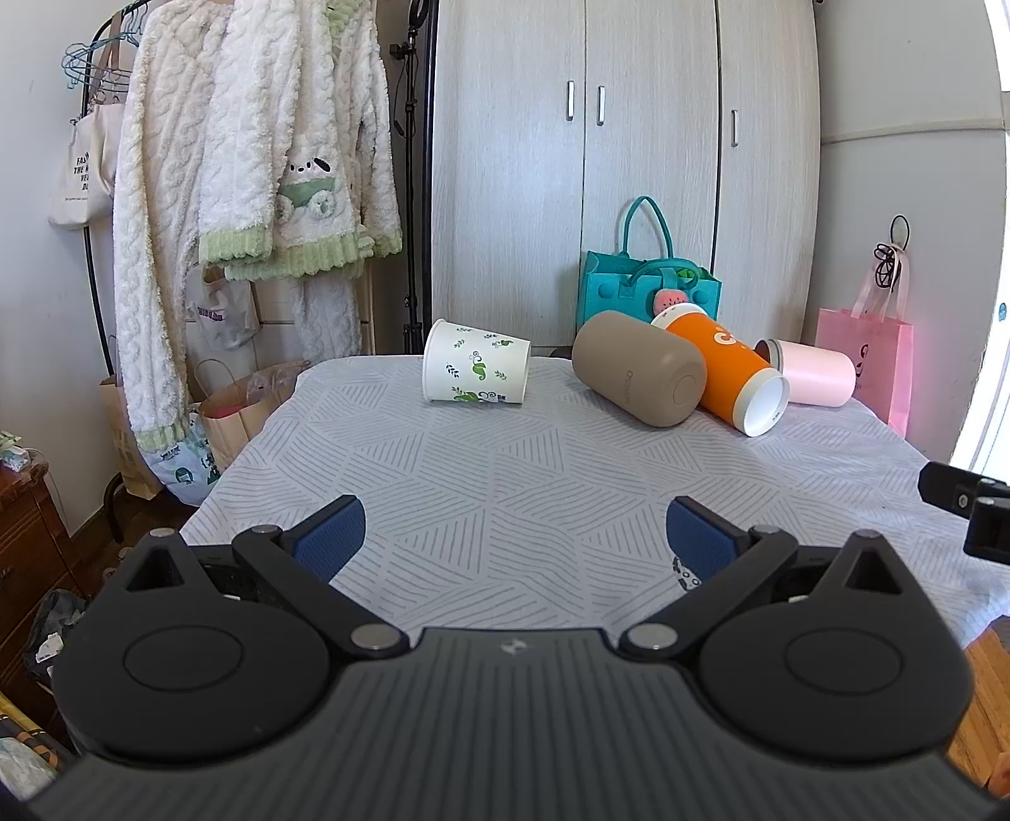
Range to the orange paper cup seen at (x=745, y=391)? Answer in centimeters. Roughly 34.2 centimetres.
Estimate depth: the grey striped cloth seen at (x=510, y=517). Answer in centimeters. Roughly 26.2 centimetres.
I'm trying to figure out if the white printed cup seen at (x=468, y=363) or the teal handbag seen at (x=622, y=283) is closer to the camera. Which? The white printed cup.
